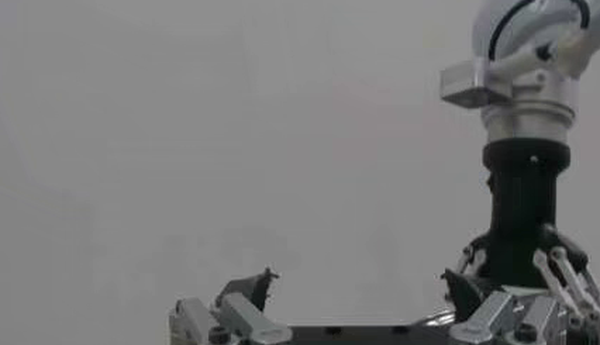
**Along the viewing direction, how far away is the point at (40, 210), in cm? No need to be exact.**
Approximately 59 cm.

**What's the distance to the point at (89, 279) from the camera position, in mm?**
Approximately 588 mm.

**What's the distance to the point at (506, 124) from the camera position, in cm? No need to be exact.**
Approximately 36 cm.

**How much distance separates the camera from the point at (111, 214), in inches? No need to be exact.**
Approximately 23 in.

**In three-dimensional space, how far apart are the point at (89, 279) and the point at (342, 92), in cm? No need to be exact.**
Approximately 40 cm.

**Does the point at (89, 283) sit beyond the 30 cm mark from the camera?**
Yes.

